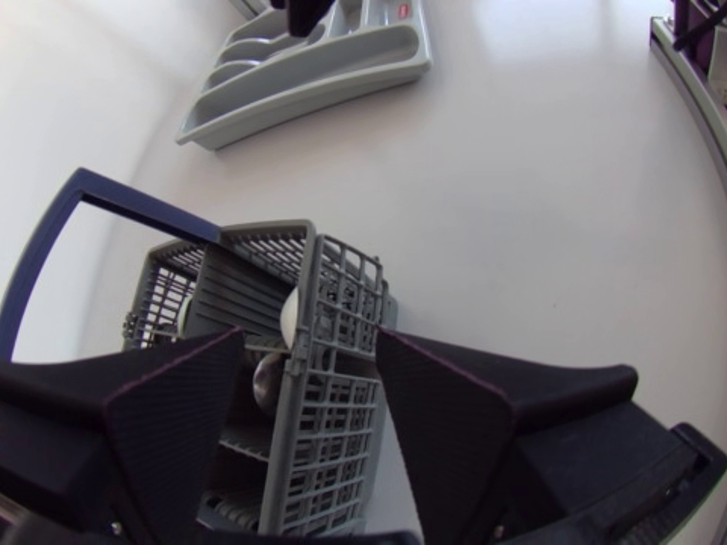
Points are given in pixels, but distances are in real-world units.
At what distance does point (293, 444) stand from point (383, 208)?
0.206 metres

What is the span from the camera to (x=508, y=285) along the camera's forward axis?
0.714 ft

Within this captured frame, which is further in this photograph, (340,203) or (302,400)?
(340,203)

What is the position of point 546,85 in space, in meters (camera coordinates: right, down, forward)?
(0.173, -0.161, 0.246)

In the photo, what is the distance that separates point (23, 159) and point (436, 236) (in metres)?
0.696

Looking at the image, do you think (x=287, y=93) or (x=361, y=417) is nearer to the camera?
(x=361, y=417)

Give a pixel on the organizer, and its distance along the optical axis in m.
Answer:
(291,68), 0.375 m

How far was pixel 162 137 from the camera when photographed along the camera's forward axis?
590 millimetres

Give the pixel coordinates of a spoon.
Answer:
[287, 315]

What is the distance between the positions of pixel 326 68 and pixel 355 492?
1.416ft

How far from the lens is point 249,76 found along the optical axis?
386 mm

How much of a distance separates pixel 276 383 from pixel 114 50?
85.1cm

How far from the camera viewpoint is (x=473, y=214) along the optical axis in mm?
246

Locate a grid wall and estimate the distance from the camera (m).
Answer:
[338,348], 0.156 m

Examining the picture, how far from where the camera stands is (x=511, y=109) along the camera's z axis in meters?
0.256

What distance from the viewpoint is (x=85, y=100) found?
47.1 cm

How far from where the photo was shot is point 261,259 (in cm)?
19.9

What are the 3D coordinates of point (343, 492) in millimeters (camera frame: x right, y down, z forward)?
(-6, 119, 158)

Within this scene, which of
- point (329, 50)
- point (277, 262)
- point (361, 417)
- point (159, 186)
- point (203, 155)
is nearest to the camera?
point (361, 417)

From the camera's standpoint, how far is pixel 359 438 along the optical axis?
0.580 feet

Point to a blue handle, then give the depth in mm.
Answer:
[38,258], 87 mm
